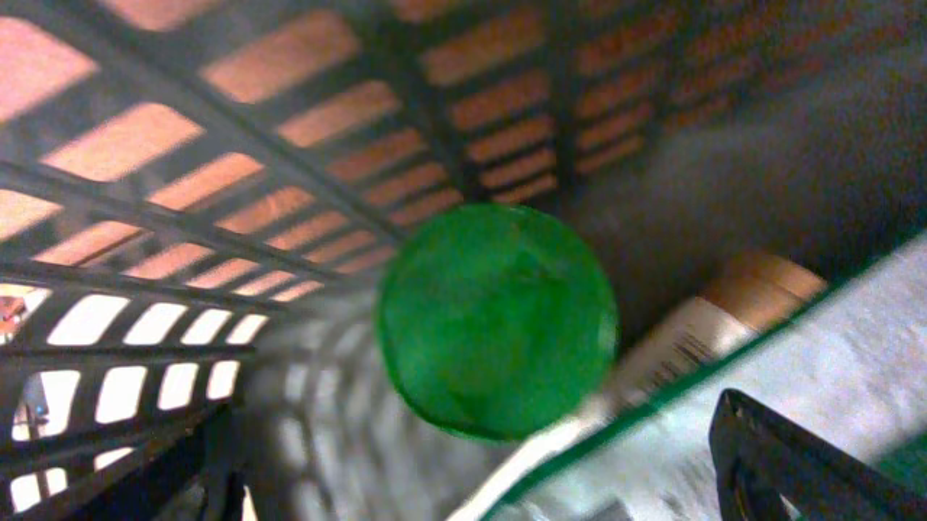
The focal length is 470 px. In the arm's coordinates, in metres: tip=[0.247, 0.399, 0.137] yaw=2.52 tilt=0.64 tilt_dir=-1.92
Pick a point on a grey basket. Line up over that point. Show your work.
Grey basket: at (478, 60)
Where the gripper would land: (486, 403)
Gap right in the picture ≈ 0.004 m
Gap up in the picture ≈ 0.083 m
Picture right, in the arm's axes = (cos(yaw), sin(yaw)) = (cos(2.52), sin(2.52)) = (-0.813, 0.582)
Picture up, in the arm's axes = (-sin(yaw), cos(yaw)) = (-0.582, -0.813)
Move = gap right × picture right + gap up × picture up = 0.004 × (-0.813, 0.582) + 0.083 × (-0.582, -0.813) = (-0.052, -0.065) m
New position = tip + move = (0.247, 0.399) + (-0.052, -0.065) = (0.195, 0.334) m
Length of the move = √((-0.052)² + (-0.065)²) = 0.083 m
Lined up before moving (within 0.02 m)? 0.083 ≥ 0.02, so no
